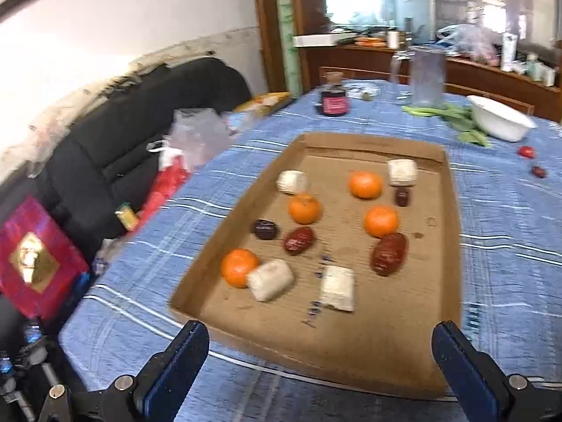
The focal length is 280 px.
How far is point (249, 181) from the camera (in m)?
0.358
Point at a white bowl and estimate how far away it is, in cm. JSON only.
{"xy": [505, 123], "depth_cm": 38.8}
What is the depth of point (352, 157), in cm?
37.5
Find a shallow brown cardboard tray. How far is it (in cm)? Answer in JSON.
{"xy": [375, 348], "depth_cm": 18.6}
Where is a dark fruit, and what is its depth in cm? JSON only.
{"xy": [388, 255], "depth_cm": 21.9}
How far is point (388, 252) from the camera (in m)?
0.220
